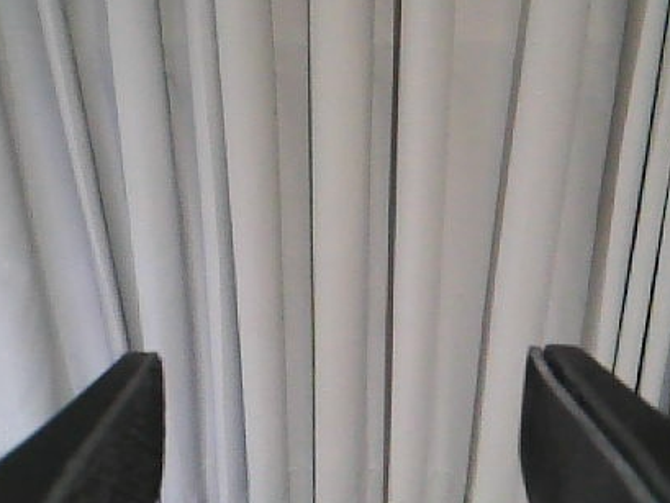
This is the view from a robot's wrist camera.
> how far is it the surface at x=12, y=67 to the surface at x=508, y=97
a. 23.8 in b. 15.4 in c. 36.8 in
a
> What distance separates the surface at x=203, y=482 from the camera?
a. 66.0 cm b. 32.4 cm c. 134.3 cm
c
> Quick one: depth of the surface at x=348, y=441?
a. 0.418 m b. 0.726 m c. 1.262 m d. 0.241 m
c
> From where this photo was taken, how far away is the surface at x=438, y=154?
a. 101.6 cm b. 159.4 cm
a
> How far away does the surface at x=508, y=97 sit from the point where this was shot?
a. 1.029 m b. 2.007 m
a
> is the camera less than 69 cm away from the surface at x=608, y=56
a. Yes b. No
b
